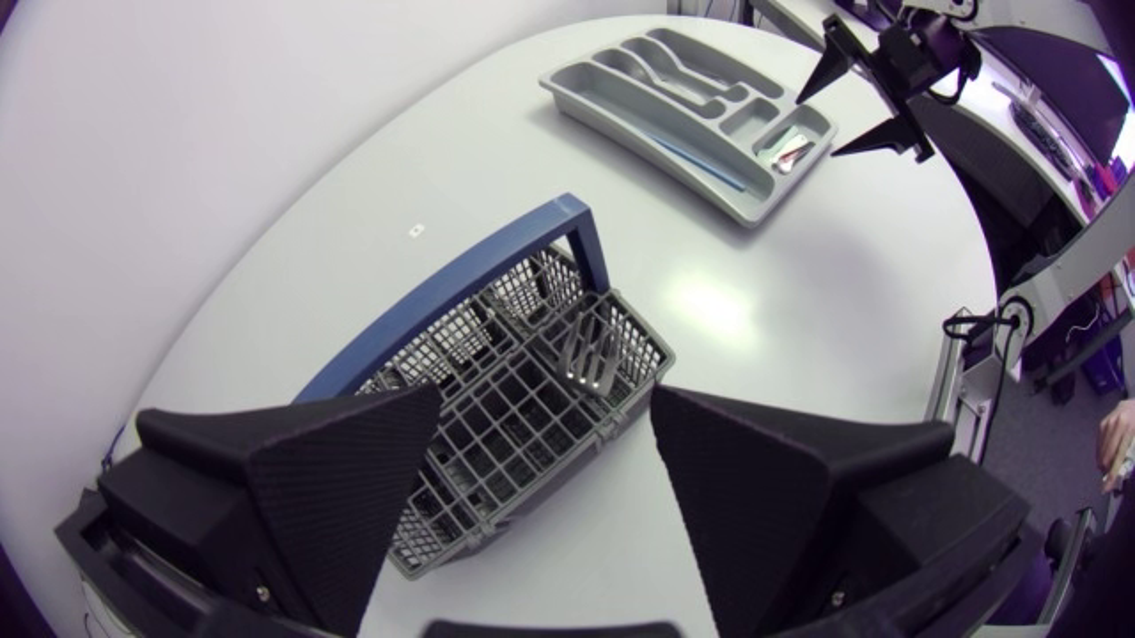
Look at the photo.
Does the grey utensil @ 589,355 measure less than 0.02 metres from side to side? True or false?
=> false
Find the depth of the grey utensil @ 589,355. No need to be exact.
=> 0.24 metres
